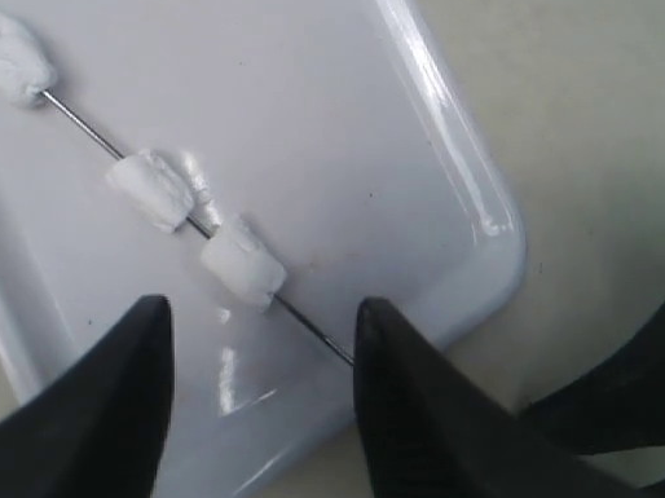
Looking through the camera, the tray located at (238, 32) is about 23.1 cm away.
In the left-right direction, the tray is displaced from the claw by 1.0 cm to the left.
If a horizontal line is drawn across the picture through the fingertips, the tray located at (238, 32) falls above it.
